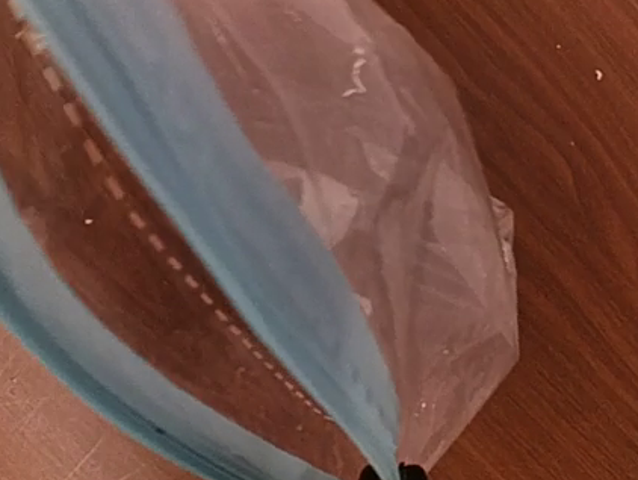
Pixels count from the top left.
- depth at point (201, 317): 222 millimeters
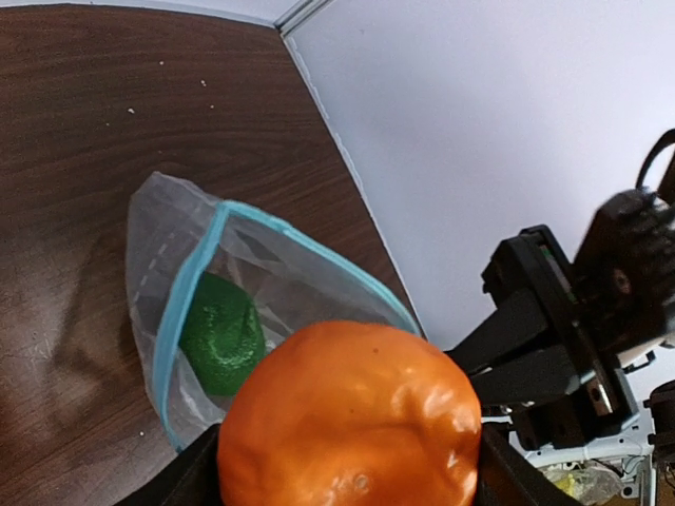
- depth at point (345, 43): 532 millimeters
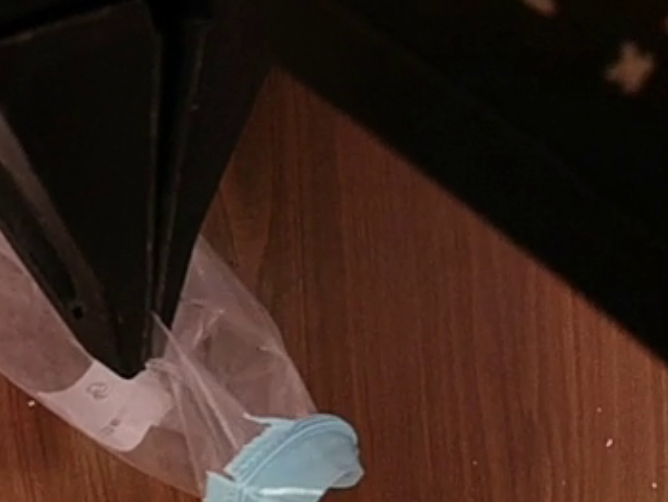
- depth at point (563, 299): 432 millimeters
